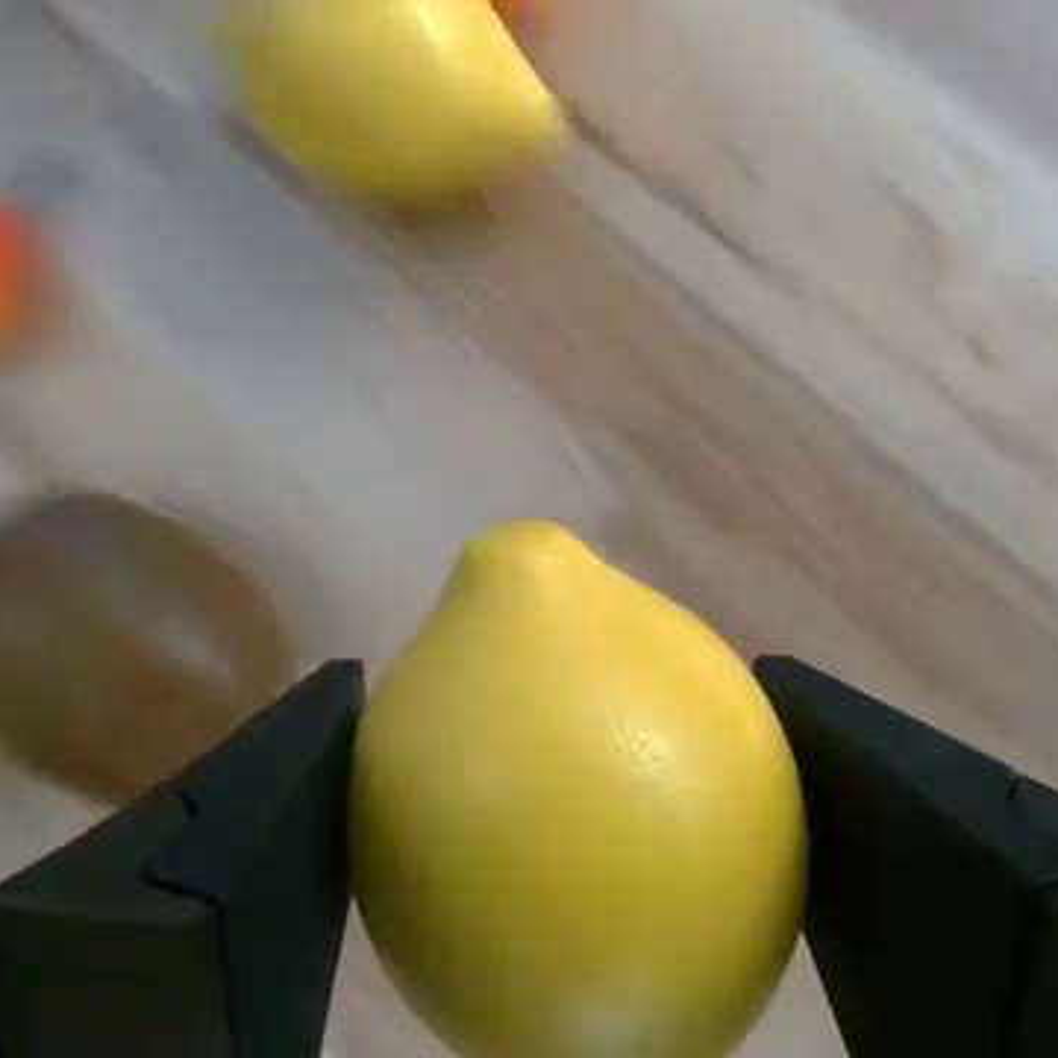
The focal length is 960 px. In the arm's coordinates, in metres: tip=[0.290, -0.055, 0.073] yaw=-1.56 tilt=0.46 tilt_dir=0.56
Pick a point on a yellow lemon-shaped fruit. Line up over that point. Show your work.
Yellow lemon-shaped fruit: at (577, 803)
Going straight down, the gripper lands at: (577, 694)
Error right in the image: about 0.006 m
Error up in the image: about -0.004 m
Image right, in the arm's axes = (cos(yaw), sin(yaw)) = (cos(-1.56), sin(-1.56)) = (0.011, -1.000)
Image up, in the arm's axes = (-sin(yaw), cos(yaw)) = (1.000, 0.011)
Move = error right * image right + error up * image up = 0.006 * (0.011, -1.000) + (-0.004) * (1.000, 0.011) = (-0.004, -0.006) m
Target = tip + move = (0.290, -0.055) + (-0.004, -0.006) = (0.286, -0.061) m
Distance to move = sqrt((-0.004)^2 + (-0.006)^2) = 0.007 m
Lined up before moving (within 0.02 m)? 0.007 < 0.02, so yes
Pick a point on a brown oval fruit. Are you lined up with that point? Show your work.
Brown oval fruit: at (116, 645)
Going straight down, the gripper lands at: (577, 694)
Error right in the image: about -0.082 m
Error up in the image: about 0.001 m
Image right, in the arm's axes = (cos(yaw), sin(yaw)) = (cos(-1.56), sin(-1.56)) = (0.011, -1.000)
Image up, in the arm's axes = (-sin(yaw), cos(yaw)) = (1.000, 0.011)
Move = error right * image right + error up * image up = -0.082 * (0.011, -1.000) + 0.001 * (1.000, 0.011) = (0.000, 0.082) m
Target = tip + move = (0.290, -0.055) + (0.000, 0.082) = (0.290, 0.027) m
Distance to move = sqrt(0.000^2 + 0.082^2) = 0.082 m
Lined up (within 0.02 m)? 0.082 >= 0.02, so no
